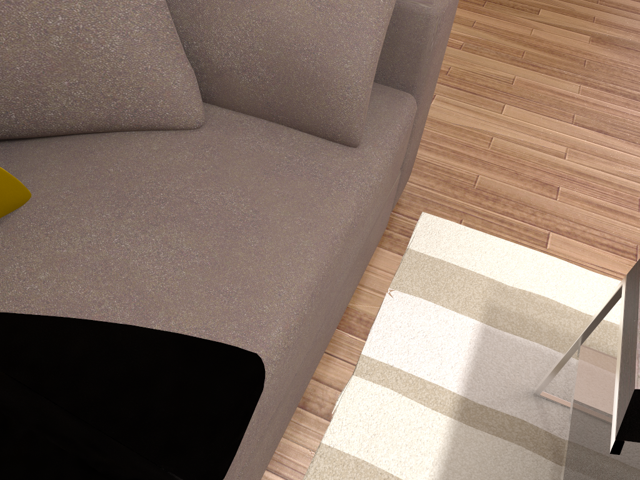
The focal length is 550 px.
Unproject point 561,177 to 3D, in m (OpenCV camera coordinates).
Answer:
(0.91, -0.23, 2.08)

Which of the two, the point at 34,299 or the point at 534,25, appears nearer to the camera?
the point at 34,299

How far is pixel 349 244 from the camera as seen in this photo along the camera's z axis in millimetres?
1122

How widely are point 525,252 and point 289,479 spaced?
3.40 ft

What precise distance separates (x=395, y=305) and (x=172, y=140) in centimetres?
82

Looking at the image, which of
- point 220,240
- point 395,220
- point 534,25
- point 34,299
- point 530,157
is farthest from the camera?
point 534,25

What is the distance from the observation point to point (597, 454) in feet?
3.59

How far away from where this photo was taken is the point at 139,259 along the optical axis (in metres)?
0.94

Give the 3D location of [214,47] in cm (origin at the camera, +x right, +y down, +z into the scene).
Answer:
(-21, -39, 113)

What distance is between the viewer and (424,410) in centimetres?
141

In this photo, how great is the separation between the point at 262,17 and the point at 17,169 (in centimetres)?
56

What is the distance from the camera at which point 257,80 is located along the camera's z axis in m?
1.15

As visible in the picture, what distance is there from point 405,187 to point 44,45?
1.29 meters

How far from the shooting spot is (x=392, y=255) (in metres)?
1.75

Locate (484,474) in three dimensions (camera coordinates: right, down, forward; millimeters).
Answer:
(388, 556, 1312)

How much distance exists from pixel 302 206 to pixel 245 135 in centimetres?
22

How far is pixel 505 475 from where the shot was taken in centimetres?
132

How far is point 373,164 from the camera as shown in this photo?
3.93 ft

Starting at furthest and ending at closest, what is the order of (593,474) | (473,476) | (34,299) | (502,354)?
1. (502,354)
2. (473,476)
3. (593,474)
4. (34,299)

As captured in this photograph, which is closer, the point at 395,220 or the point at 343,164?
the point at 343,164

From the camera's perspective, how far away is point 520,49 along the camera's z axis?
2.71 metres

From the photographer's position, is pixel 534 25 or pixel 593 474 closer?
pixel 593 474

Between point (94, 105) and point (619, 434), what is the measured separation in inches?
42.5
